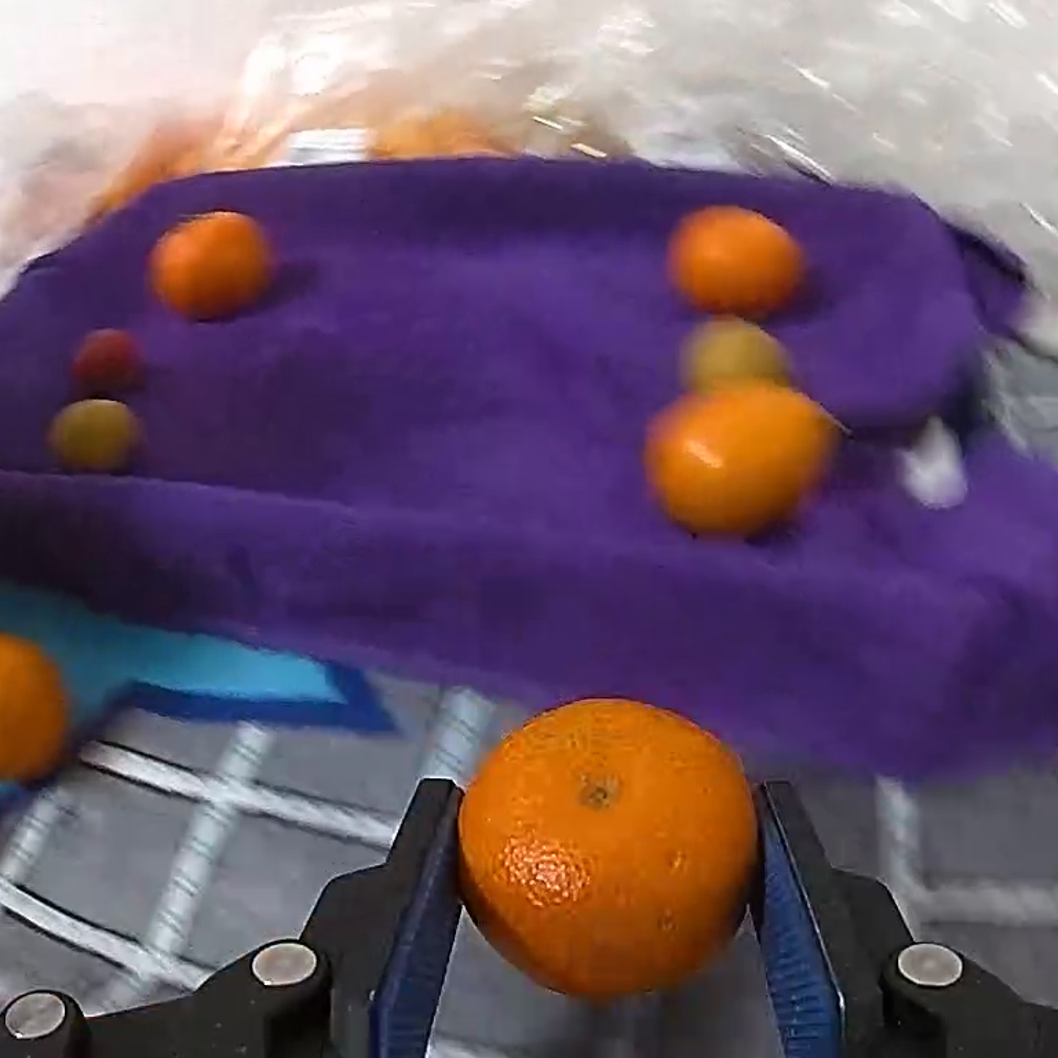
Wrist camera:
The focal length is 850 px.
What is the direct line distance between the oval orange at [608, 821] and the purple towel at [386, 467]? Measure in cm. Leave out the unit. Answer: 14.2
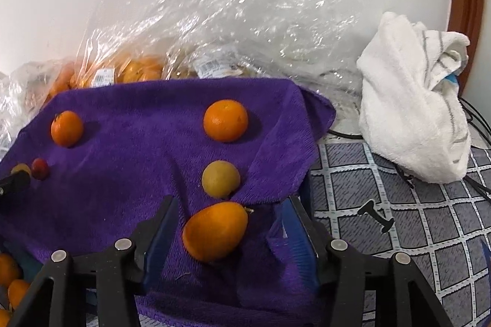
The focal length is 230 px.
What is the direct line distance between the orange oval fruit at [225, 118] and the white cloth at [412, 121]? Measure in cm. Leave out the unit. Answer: 15.7
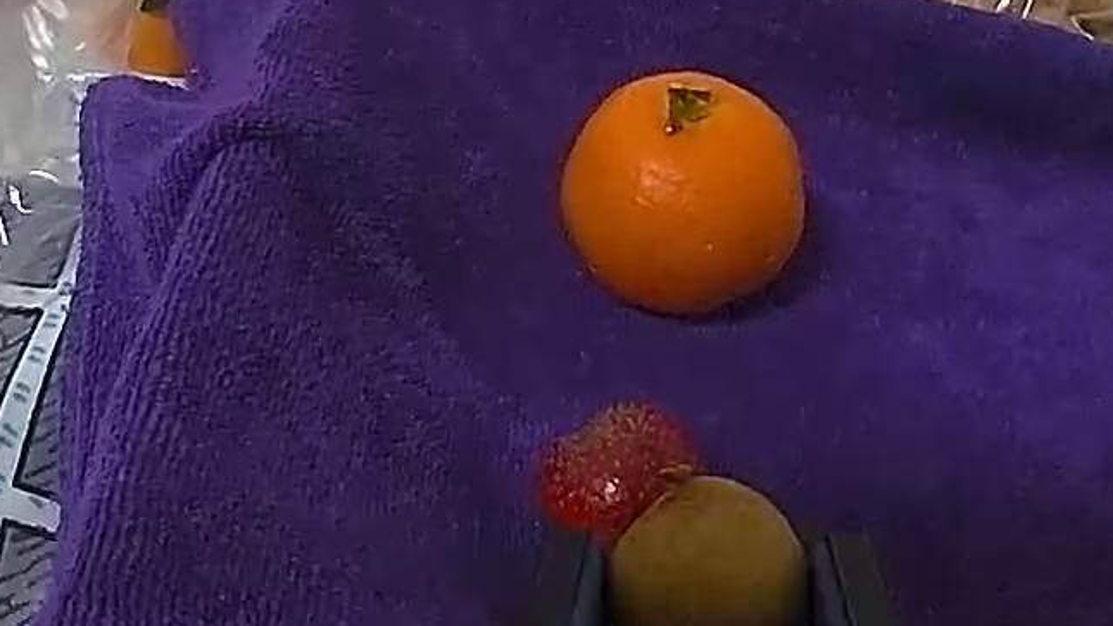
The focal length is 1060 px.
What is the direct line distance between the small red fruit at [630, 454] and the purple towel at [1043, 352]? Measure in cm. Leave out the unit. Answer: 10.4
